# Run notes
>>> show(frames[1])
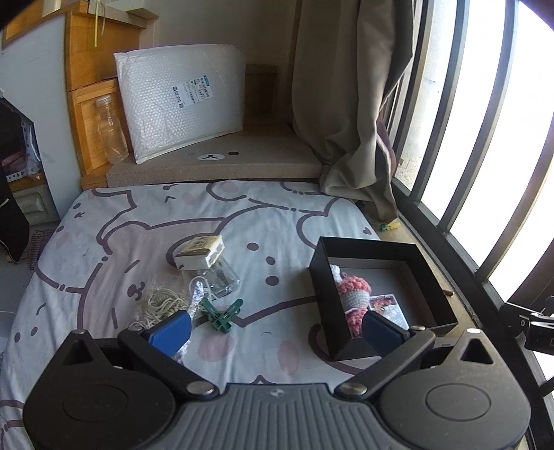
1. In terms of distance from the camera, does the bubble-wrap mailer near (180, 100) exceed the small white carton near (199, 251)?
Yes
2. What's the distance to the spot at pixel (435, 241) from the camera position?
50.3 centimeters
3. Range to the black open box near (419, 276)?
40.9 centimeters
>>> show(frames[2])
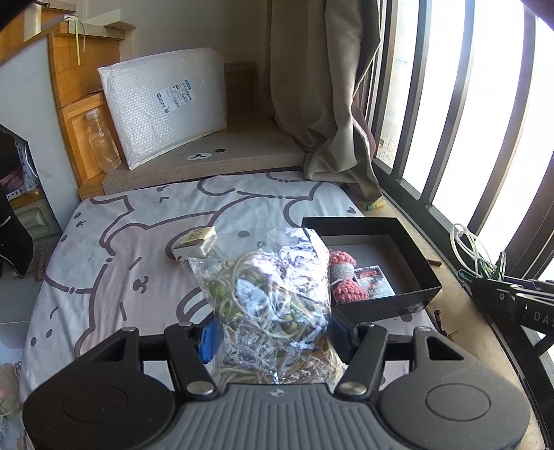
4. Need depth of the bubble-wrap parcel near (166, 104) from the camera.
60.6 centimeters
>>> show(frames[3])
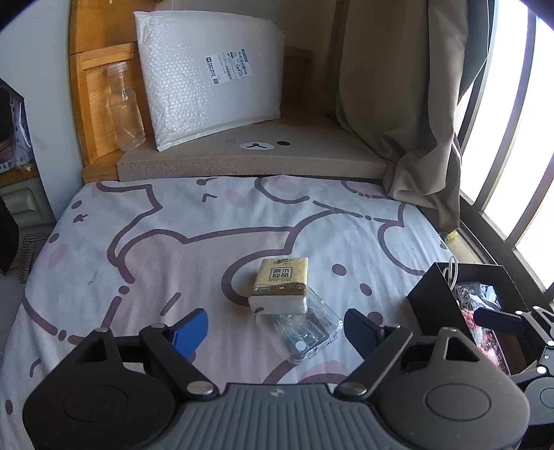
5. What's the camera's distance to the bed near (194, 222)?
36.2 centimeters
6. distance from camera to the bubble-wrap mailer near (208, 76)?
44.3 centimeters
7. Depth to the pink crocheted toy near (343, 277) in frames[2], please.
38.3 centimeters
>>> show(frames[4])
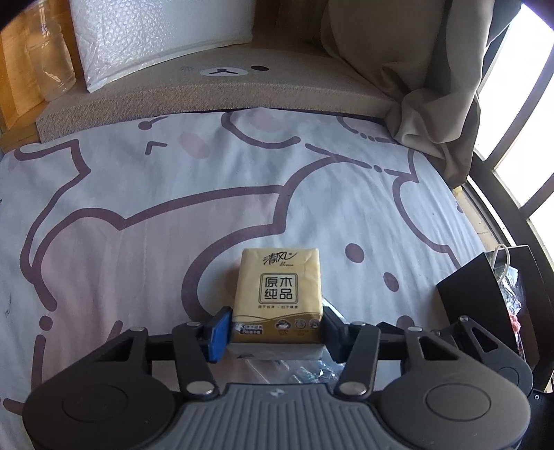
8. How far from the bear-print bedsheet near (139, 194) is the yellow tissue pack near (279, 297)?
16.6 centimeters
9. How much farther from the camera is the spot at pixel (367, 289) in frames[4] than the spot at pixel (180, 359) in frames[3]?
13.8 centimeters
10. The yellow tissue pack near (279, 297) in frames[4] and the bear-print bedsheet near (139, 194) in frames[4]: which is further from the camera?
The bear-print bedsheet
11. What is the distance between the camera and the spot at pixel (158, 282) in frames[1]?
37.2 centimeters
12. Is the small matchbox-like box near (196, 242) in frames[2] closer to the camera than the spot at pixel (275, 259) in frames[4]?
No
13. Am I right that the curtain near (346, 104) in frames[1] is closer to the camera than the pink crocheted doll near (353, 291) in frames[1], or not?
No
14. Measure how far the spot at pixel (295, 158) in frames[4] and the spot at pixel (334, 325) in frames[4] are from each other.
21.5 centimeters
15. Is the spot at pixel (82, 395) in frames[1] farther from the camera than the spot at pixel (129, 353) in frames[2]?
No
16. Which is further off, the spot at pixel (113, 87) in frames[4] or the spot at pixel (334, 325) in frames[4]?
The spot at pixel (113, 87) in frames[4]
